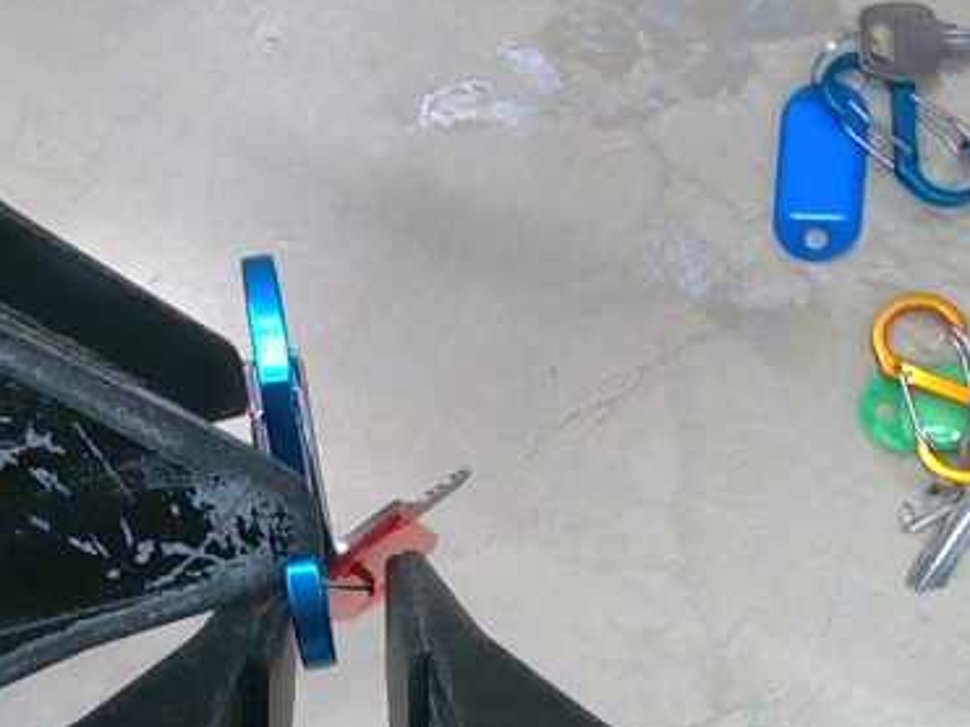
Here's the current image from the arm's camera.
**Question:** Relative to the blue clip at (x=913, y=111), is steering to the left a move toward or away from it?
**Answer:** Away from.

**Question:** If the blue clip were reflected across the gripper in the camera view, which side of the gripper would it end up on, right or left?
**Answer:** Left.

